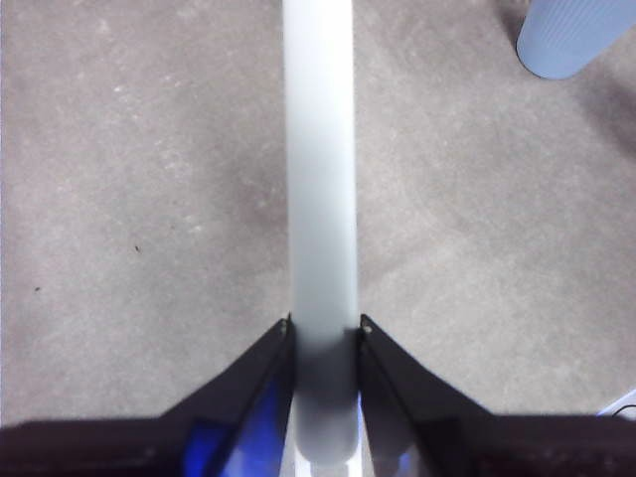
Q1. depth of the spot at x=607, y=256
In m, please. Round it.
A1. 0.32

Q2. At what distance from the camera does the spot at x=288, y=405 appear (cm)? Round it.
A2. 12

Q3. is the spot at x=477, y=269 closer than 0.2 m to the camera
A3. no

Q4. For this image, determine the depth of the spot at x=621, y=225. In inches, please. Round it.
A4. 13

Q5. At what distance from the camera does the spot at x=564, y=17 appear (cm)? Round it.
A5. 30

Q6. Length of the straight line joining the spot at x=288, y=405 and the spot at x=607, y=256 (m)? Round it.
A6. 0.29

